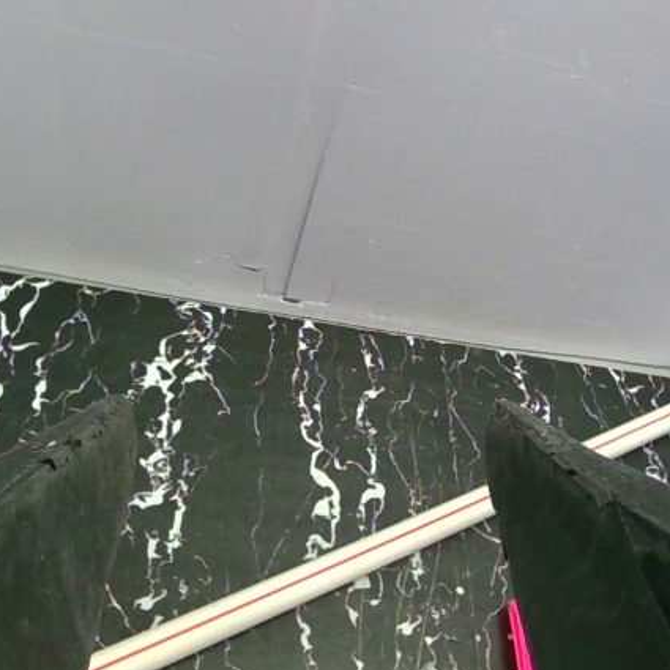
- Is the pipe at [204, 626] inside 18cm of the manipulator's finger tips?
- No
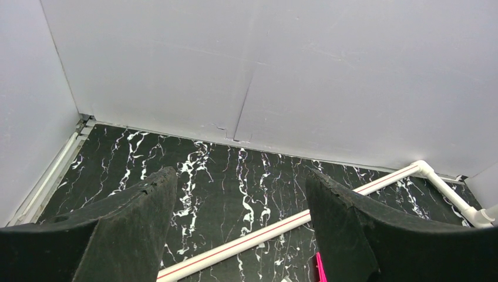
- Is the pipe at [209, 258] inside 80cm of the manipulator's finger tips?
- Yes
